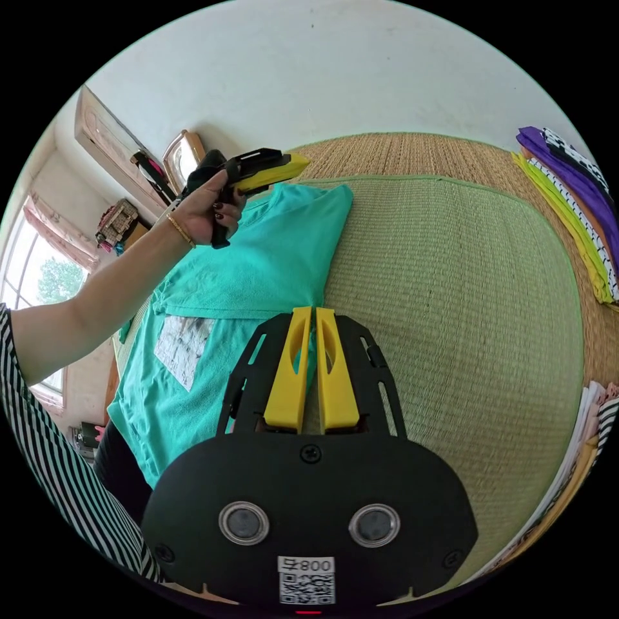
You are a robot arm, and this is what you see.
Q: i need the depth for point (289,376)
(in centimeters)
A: ~7.5 cm
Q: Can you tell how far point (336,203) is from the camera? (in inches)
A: ~10.4 in
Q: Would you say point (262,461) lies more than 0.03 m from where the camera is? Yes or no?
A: yes
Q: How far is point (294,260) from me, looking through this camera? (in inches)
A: ~10.0 in
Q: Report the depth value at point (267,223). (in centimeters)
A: ~33.1 cm
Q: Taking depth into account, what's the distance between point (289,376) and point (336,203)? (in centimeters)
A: ~28.6 cm
